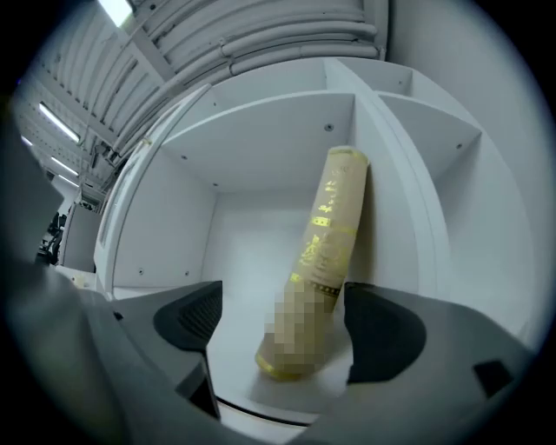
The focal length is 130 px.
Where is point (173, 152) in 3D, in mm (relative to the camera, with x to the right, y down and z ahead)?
(-249, -162, 239)

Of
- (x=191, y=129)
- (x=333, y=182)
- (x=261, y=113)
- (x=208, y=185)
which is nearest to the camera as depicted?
(x=333, y=182)

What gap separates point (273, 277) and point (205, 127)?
1.150 feet

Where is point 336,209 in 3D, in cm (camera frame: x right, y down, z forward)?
(5.1, -1.0, 11.0)

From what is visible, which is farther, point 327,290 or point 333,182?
point 333,182

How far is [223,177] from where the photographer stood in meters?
0.34

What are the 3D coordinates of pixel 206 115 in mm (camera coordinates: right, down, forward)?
(-237, -347, 327)

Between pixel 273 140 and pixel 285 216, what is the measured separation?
0.19 m

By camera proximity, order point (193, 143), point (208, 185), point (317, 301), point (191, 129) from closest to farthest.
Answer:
point (317, 301) < point (191, 129) < point (193, 143) < point (208, 185)

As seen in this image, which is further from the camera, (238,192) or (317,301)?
(238,192)

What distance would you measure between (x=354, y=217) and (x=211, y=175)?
359mm

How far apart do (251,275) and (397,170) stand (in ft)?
1.13

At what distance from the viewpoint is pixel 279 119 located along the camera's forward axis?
6.95 inches

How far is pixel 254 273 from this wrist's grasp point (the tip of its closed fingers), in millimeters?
236

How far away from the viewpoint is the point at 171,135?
23.4 centimetres

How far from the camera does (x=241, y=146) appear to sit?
0.23m

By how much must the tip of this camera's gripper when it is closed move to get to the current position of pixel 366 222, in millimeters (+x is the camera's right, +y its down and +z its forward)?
(104, -52, 24)

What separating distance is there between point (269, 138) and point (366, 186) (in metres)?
0.18

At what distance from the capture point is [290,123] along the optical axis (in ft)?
0.60

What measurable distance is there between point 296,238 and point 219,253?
0.755 feet

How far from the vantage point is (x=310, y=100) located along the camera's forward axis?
14.1cm

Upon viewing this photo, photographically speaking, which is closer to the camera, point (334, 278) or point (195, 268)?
point (334, 278)

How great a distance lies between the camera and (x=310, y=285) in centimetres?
9.6

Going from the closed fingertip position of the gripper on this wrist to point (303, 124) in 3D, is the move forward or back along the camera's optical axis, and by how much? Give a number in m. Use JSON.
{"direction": "forward", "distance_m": 0.075}

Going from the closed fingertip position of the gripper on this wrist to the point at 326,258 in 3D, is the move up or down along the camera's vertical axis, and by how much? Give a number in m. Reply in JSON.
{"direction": "up", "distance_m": 0.023}

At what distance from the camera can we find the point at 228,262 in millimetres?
347

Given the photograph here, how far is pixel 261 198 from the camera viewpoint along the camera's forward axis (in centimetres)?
38.4
